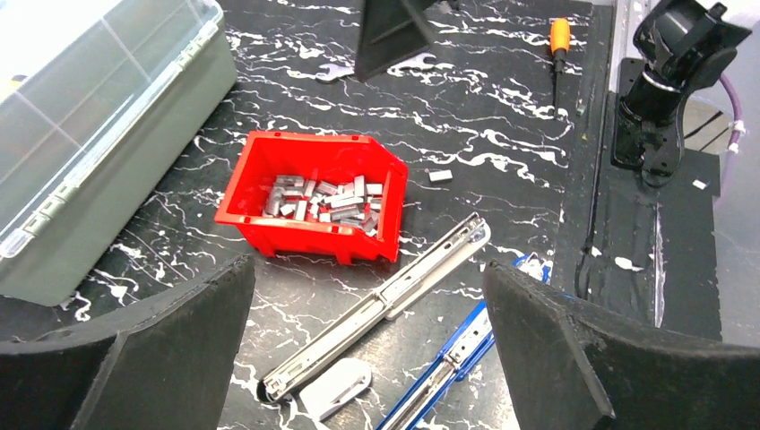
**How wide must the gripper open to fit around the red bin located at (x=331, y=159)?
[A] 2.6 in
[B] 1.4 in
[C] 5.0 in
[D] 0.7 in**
C

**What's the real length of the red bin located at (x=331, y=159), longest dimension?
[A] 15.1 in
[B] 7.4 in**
B

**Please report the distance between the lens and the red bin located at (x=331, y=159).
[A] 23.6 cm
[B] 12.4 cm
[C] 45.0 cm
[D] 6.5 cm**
C

